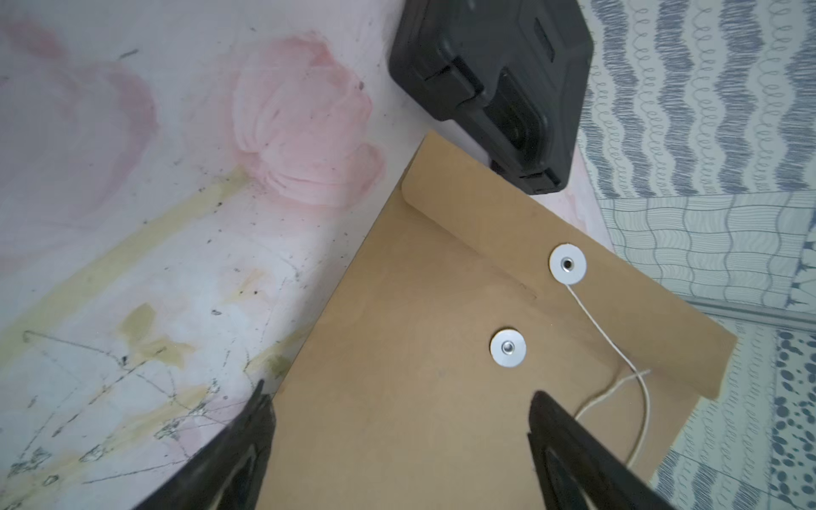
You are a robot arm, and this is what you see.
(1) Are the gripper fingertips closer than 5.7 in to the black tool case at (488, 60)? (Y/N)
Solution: N.
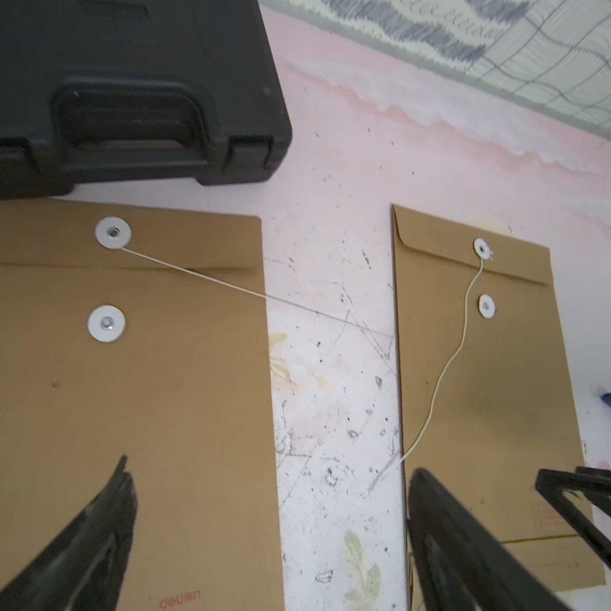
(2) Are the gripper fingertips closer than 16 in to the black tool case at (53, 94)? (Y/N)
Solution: Y.
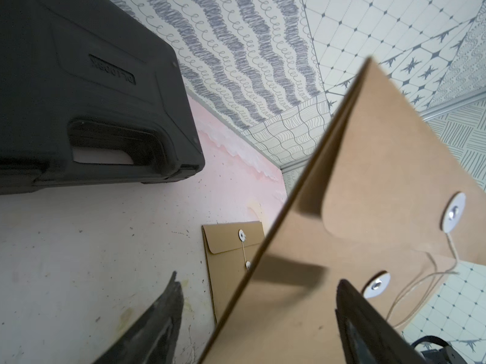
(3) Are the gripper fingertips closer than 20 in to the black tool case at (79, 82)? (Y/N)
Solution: Y.
